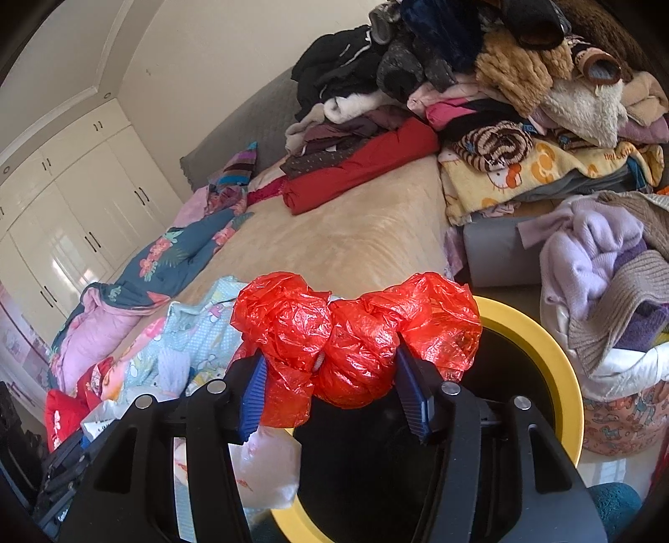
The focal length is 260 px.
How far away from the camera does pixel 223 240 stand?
1.01 meters

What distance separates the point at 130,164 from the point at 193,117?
1170mm

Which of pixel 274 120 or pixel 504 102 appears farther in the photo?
pixel 274 120

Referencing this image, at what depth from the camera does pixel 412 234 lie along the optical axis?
0.51m

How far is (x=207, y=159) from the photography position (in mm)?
1766

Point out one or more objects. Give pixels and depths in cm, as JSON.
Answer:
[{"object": "crumpled red plastic bag", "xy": [356, 334], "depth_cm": 10.4}]

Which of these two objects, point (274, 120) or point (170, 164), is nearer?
point (274, 120)

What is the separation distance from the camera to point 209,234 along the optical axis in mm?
1010

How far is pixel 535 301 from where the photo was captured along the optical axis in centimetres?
54.8

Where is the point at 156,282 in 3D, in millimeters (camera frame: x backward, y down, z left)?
(-840, 31, 694)

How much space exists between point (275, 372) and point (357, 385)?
0.04 meters

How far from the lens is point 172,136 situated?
196.4 centimetres

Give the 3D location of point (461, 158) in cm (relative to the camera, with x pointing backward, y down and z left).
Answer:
(-58.3, -31.4, -35.0)

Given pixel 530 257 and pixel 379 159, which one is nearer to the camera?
pixel 530 257

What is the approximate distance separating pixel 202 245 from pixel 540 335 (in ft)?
3.62

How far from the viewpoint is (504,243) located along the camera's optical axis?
0.57 m

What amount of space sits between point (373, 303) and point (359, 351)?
22 millimetres

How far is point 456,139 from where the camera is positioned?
0.57m
